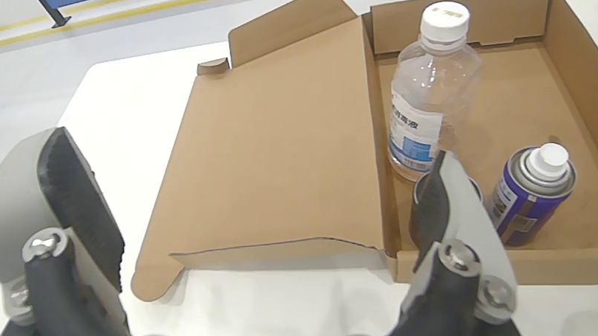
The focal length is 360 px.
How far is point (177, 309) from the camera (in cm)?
35.5
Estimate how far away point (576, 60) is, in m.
0.355
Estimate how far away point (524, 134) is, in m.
0.359
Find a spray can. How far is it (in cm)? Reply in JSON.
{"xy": [531, 191], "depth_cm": 23.6}
